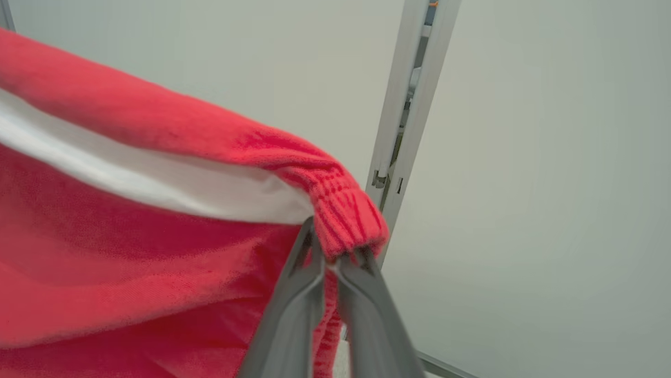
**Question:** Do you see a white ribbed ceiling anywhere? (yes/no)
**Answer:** No

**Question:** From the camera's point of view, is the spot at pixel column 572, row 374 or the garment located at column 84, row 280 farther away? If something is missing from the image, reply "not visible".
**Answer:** The spot at pixel column 572, row 374

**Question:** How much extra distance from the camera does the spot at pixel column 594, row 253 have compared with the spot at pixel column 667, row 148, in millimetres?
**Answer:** About 79 millimeters

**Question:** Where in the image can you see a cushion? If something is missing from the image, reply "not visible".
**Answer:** not visible

